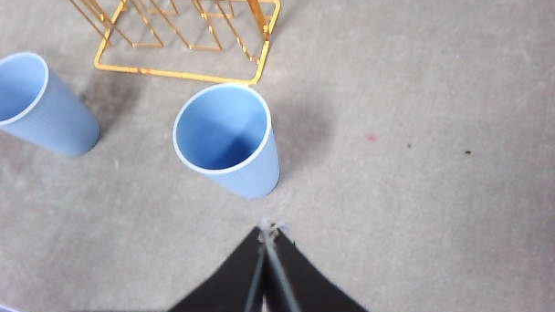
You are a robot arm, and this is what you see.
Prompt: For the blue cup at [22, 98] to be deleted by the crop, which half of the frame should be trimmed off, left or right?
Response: left

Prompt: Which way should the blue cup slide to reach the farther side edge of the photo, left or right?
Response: right

